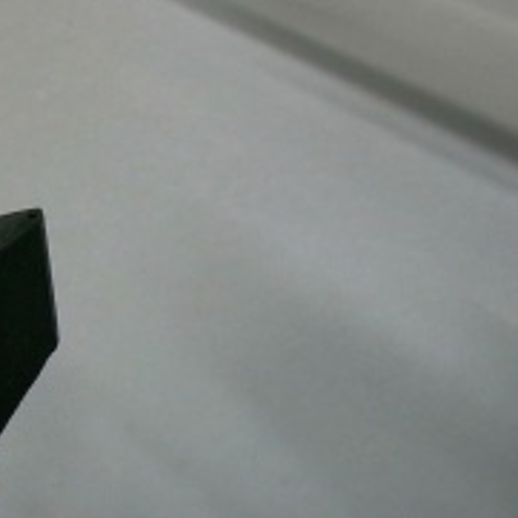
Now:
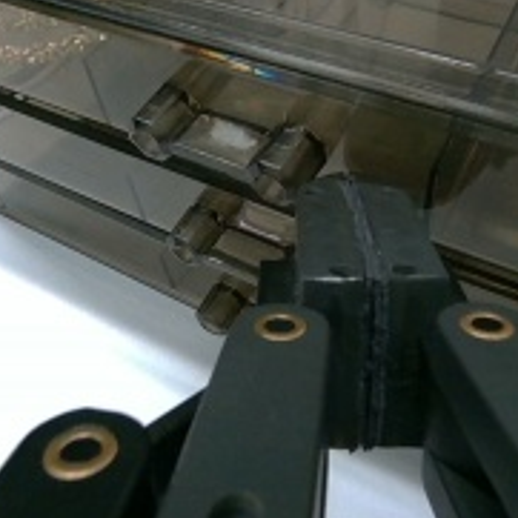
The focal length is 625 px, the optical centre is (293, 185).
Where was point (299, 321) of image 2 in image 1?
on the gripper
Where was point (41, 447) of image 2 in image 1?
on the gripper
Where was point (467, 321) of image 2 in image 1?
on the gripper
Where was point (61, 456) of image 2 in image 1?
on the gripper
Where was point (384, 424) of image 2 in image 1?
moved
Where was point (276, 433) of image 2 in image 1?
on the gripper
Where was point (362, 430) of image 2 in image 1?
out of view
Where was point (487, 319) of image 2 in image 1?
on the gripper
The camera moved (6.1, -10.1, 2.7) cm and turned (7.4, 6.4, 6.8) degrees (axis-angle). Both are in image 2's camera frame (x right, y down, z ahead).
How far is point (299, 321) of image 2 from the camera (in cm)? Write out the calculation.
Match in image 1: it moves with the camera, so can't triangulate
Depth: about 7.1 cm
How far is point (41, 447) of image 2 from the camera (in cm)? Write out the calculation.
Match in image 1: it moves with the camera, so can't triangulate
Depth: about 5.6 cm
